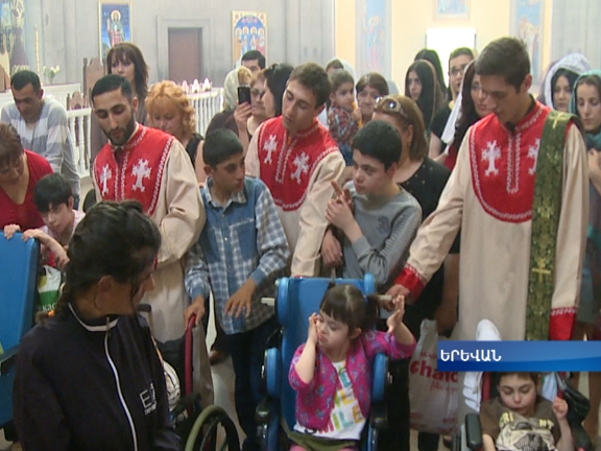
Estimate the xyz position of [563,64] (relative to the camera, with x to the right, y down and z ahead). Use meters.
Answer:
(1.31, -0.80, 4.06)

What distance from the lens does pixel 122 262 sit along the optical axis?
5.68 feet

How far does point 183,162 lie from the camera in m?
3.22

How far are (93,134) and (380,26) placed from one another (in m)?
6.94

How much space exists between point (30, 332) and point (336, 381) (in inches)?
47.6

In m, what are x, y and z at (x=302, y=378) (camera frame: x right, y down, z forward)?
(0.00, 0.49, 2.61)

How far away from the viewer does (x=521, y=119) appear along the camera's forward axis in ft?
9.18

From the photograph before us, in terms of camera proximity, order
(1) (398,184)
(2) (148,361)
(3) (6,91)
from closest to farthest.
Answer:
1. (2) (148,361)
2. (1) (398,184)
3. (3) (6,91)

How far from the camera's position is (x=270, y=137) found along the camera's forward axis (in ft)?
11.7

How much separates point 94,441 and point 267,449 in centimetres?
102

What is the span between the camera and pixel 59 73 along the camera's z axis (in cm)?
1262

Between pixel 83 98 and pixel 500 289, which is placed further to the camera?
pixel 83 98

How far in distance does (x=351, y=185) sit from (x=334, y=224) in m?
0.18

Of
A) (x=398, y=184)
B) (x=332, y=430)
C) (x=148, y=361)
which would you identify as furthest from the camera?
(x=398, y=184)

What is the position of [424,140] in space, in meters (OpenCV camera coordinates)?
(0.52, -0.36, 3.39)

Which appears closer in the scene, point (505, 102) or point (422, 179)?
point (505, 102)

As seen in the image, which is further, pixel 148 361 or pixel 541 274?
pixel 541 274

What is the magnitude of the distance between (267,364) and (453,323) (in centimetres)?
92

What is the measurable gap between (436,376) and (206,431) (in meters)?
0.90

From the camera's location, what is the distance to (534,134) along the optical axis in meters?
2.76

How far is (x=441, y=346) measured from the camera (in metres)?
2.89

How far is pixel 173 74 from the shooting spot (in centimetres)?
1382

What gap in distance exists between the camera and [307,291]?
2.92m
